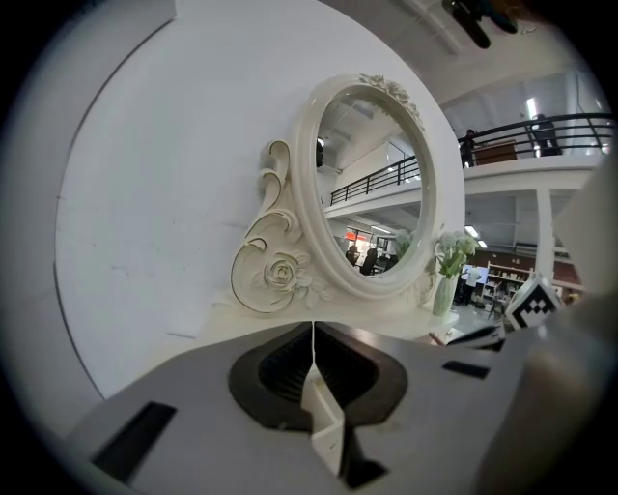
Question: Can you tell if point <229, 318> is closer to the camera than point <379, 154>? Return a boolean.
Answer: true

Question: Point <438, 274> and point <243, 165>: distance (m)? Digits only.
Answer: 0.665

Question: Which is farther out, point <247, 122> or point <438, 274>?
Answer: point <438, 274>

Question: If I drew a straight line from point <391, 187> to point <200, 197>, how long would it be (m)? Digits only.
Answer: 4.514

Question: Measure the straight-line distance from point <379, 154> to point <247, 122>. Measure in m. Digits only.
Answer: 4.805

